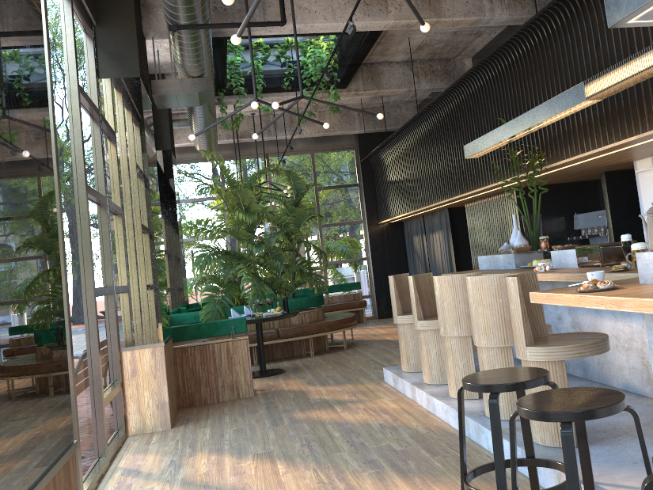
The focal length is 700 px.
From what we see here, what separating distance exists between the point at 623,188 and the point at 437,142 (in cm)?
324

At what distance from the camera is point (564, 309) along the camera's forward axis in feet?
19.3

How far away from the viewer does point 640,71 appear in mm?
4382

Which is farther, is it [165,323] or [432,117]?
[432,117]

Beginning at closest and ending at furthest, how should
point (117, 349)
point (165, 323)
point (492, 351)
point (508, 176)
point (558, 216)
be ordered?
point (492, 351) → point (117, 349) → point (165, 323) → point (508, 176) → point (558, 216)

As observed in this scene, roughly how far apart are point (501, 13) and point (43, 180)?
22.0ft

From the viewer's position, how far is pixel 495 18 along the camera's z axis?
807cm

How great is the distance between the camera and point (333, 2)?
7762 millimetres

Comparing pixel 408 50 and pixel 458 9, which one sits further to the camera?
pixel 408 50

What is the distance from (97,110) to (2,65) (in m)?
4.49

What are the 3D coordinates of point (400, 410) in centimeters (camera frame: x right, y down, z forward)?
(65, 141, 611)

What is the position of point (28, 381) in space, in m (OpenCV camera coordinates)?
(-0.89, 0.41, 2.23)

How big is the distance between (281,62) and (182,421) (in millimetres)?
5800

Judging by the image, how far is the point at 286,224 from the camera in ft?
37.9

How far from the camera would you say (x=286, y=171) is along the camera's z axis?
1175cm

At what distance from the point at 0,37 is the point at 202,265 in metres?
8.54

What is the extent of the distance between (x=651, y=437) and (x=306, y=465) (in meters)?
2.20

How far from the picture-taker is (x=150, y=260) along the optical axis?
6.68 meters

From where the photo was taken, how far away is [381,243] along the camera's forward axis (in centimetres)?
1518

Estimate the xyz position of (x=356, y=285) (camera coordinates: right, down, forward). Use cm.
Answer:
(65, 86, 1511)

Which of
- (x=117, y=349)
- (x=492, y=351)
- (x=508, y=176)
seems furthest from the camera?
(x=508, y=176)

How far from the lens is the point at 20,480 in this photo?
2.09 m
